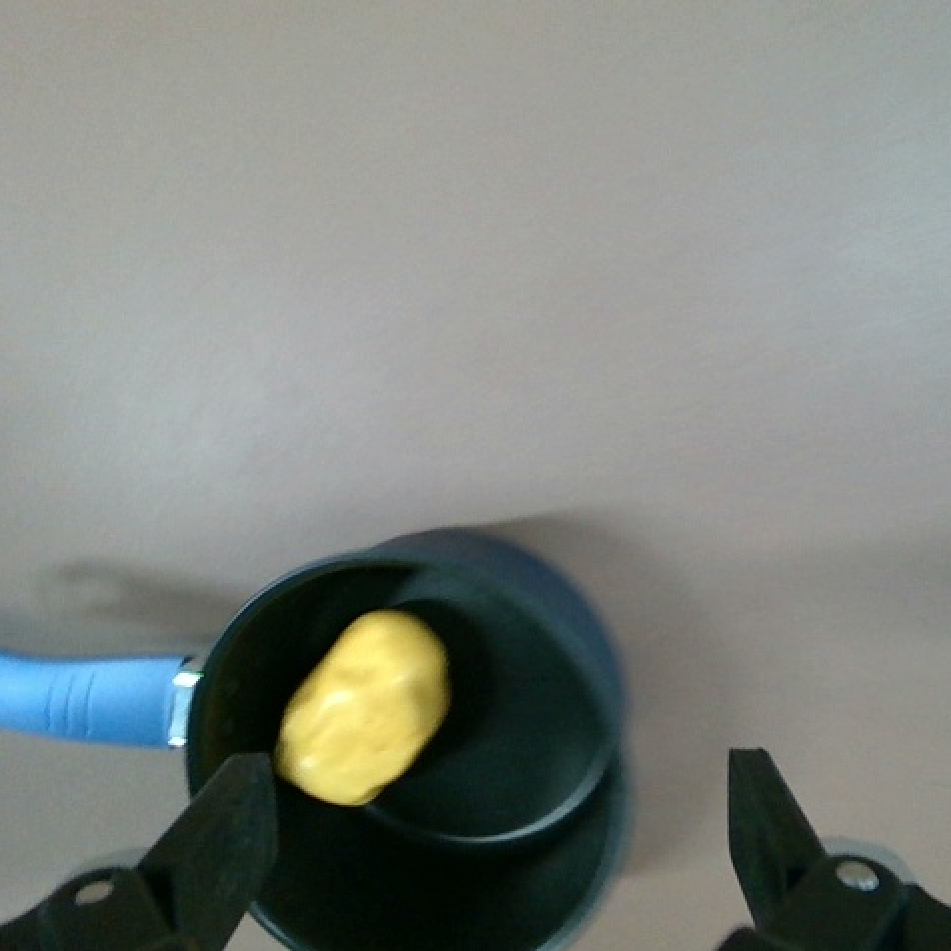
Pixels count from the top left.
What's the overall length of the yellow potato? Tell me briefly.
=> Maybe 7.4cm.
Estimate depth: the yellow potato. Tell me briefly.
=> Somewhere near 28.4cm.
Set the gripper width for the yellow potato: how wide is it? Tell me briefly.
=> 5.0cm, roughly.
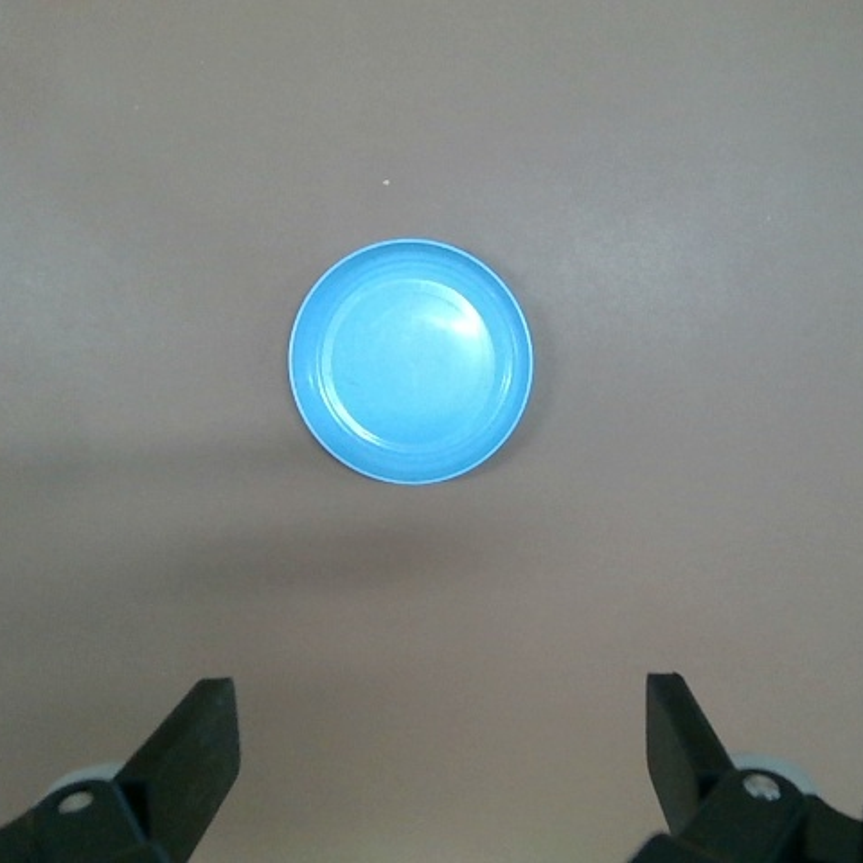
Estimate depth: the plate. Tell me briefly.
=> Somewhere near 57.8cm.
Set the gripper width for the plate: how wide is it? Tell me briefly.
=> 19.8cm, roughly.
